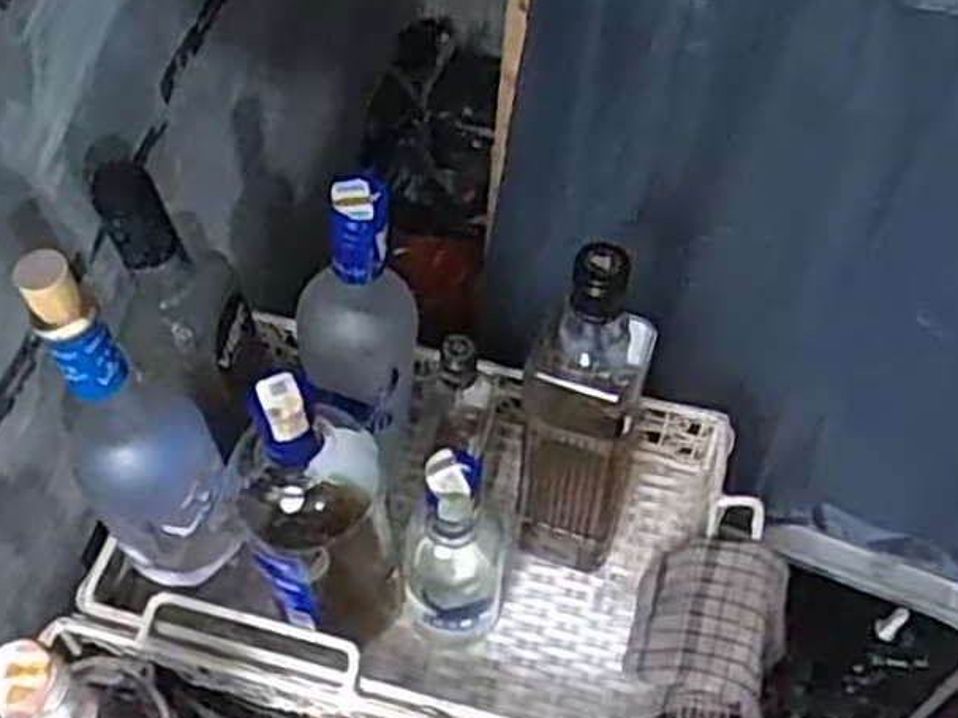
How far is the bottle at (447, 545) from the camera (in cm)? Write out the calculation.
Endpoints: (465, 453), (445, 638)
True size ≈ 10.9 cm
Size in pixels = √((465 − 445)² + (638 − 453)²) = 186 px
Focal length ≈ 1060 px
Distance from the camera = focal length × true size / size in pixels = 1060 × 10.9 / 186 = 62.1 cm
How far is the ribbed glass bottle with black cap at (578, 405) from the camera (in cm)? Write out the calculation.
Endpoints: (609, 241), (549, 558)
True size ≈ 19.9 cm
Size in pixels = √((609 − 549)² + (558 − 241)²) = 323 px
Distance from the camera = focal length × true size / size in pixels = 1060 × 19.9 / 323 = 65.3 cm
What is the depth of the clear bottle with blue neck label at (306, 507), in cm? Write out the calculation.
Endpoints: (289, 371), (330, 633)
True size ≈ 15.7 cm
Size in pixels = √((330 − 289)² + (633 − 371)²) = 265 px
Distance from the camera = focal length × true size / size in pixels = 1060 × 15.7 / 265 = 62.8 cm
